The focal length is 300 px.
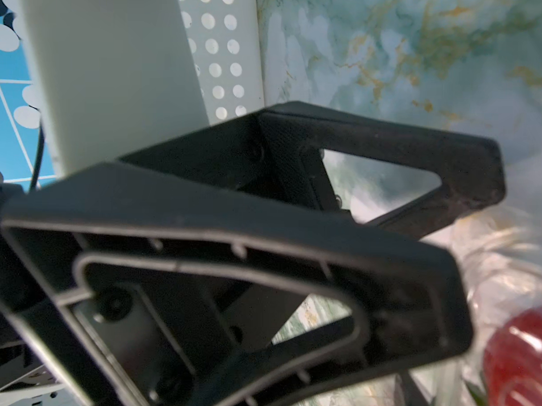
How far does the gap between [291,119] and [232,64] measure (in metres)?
0.163

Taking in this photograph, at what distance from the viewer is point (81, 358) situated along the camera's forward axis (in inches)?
3.40

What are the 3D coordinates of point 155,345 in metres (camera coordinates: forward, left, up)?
(0.075, 0.026, -0.031)

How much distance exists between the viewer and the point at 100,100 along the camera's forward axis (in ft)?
0.311

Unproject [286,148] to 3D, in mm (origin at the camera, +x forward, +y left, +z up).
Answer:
(107, -7, 18)

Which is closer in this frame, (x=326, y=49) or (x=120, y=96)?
(x=120, y=96)

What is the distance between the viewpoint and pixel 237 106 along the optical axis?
0.252 m

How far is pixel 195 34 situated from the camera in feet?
0.747

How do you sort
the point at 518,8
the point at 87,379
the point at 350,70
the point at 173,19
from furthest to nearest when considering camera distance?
1. the point at 350,70
2. the point at 173,19
3. the point at 87,379
4. the point at 518,8

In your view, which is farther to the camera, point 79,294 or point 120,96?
point 120,96

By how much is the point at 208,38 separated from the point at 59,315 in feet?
0.656

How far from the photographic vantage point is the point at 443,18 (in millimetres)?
84

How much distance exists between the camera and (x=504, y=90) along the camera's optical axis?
7.0 centimetres

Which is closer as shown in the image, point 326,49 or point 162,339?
point 162,339

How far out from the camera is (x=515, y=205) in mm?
72

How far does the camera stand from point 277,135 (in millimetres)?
108

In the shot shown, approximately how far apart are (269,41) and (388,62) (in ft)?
0.454

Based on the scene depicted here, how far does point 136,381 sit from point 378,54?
0.126 meters

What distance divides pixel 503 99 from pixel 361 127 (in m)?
0.038

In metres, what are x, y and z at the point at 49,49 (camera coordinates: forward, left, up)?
(0.086, 0.052, 0.034)

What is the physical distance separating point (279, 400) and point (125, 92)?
8.9 cm

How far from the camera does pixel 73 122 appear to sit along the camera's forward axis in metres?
0.091

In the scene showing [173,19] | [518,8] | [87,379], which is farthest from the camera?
[173,19]
